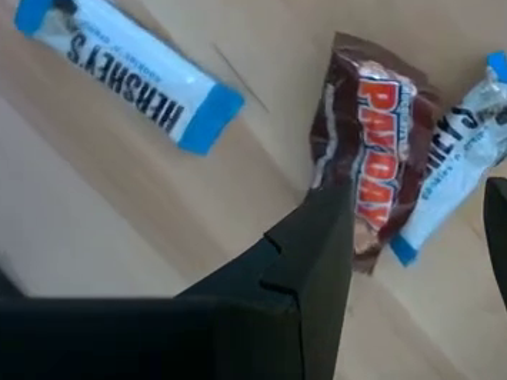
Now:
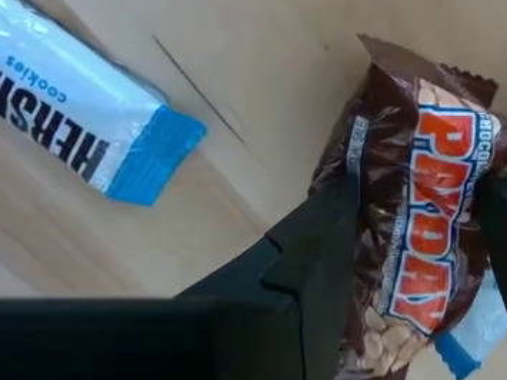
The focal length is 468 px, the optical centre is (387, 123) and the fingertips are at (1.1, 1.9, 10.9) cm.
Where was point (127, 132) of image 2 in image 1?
[195, 101]
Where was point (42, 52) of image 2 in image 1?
[145, 51]
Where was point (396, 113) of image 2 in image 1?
[346, 81]
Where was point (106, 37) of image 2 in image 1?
[182, 43]
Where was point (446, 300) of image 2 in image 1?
[388, 209]
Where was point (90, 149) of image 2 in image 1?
[172, 111]
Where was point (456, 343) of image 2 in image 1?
[402, 239]
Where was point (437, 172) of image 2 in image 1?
[374, 119]
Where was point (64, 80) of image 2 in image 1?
[159, 68]
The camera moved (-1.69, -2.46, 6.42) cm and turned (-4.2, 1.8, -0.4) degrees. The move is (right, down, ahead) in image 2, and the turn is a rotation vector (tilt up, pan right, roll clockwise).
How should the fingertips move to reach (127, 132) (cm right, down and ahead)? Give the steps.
Match in image 1: (195, 101)
Lens distortion: small
Corrected for the turn = (195, 101) rotated by (4.2, -1.8, 0.4) degrees = (177, 64)
Shift in y = 64 - 132 = -68 px
Pixels from centre = 64 - 123 = -59 px
Depth = (focal length * move down - pixels from centre * move ahead) / shift = (468 * (-2.46) - (-59) * 6.42) / (-68) = (-1151.28 - (-378.78)) / (-68) = -772.5 / (-68) = 11.4 cm
Right of the camera = (x - centre x) * depth / focal length = (127 - 387) * 11.4 / 468 = -6.3 cm
Down from the camera = (y - centre y) * depth / focal length = (132 - 123) * 11.4 / 468 = 0.2 cm
From the fingertips = (right, down, depth) - fingertips = (-6.3, 0.2, 11.4) - (1.1, 1.9, 10.9) = (-7.4, -1.7, 0.5) cm
Would closing now pinch that exact spot? no
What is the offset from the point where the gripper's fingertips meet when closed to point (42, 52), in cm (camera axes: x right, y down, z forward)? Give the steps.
Match in image 1: (145, 51)
Lens distortion: small
Corrected for the turn = (145, 51) rotated by (4.2, -1.8, 0.4) degrees = (123, 12)
Shift in x = 123 - 42 = 81 px
Pixels from centre = 123 - 387 = -264 px
Depth = (focal length * move right - pixels from centre * move ahead) / shift = (468 * (-1.69) - (-264) * 6.42) / 81 = (-790.92 - (-1694.88)) / 81 = 903.96 / 81 = 11.2 cm
Right of the camera = (x - centre x) * depth / focal length = (42 - 387) * 11.2 / 468 = -8.3 cm
Down from the camera = (y - centre y) * depth / focal length = (52 - 123) * 11.2 / 468 = -1.7 cm
From the fingertips = (right, down, depth) - fingertips = (-8.3, -1.7, 11.2) - (1.1, 1.9, 10.9) = (-9.4, -3.6, 0.3) cm
Would closing now pinch that exact spot? no
